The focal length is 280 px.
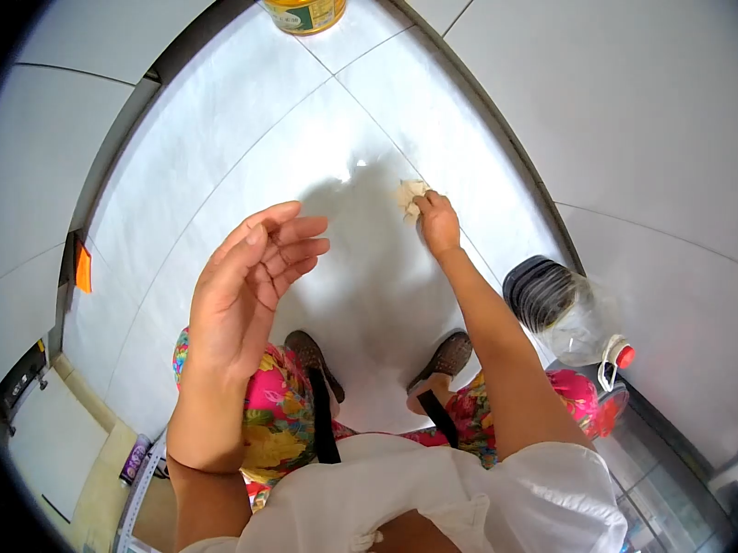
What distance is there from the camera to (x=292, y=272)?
247mm

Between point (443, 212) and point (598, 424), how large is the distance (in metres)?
0.717

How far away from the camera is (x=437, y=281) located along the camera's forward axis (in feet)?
2.092

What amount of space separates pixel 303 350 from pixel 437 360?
0.333m

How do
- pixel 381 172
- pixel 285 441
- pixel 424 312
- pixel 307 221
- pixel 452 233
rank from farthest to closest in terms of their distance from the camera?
pixel 424 312
pixel 381 172
pixel 452 233
pixel 285 441
pixel 307 221

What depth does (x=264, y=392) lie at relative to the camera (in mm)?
322

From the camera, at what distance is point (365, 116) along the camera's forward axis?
0.508 meters

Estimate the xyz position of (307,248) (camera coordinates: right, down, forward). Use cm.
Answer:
(-5.2, -2.3, 23.4)

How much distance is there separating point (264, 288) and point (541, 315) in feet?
1.674

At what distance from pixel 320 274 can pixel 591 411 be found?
1.928 feet

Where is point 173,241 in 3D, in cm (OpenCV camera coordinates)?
(-47.8, -7.5, 56.6)

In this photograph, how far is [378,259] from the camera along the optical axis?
61.2cm

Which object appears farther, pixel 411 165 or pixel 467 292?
pixel 411 165

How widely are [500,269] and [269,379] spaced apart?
22.19 inches

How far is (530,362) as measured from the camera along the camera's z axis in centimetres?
30.2

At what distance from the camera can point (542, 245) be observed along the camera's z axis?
2.065 ft

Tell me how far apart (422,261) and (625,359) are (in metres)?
0.476

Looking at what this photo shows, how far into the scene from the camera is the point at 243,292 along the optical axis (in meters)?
0.210

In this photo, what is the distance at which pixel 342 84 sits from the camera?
48.3 centimetres

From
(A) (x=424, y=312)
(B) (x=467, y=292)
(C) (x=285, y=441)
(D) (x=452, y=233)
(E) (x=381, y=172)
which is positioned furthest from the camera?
(A) (x=424, y=312)

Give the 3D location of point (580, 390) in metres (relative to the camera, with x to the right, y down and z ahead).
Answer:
(0.303, 0.175, 0.306)

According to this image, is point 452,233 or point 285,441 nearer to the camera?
point 285,441
